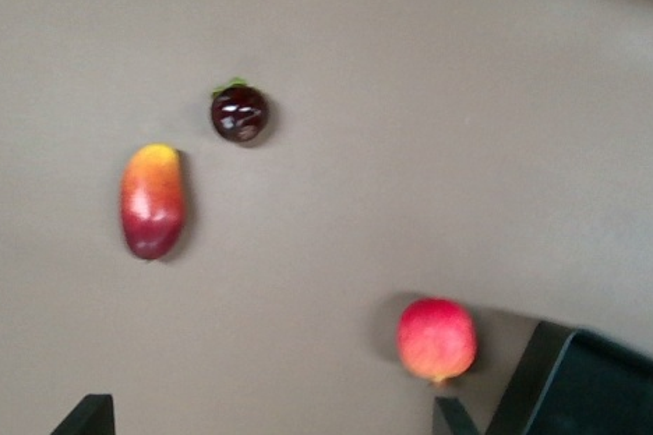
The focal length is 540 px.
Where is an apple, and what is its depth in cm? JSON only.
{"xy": [434, 333], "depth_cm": 50.0}
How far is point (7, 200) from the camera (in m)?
0.619
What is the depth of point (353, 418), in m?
0.578
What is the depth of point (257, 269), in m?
0.588
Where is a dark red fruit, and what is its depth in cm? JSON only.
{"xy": [239, 110], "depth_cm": 53.9}
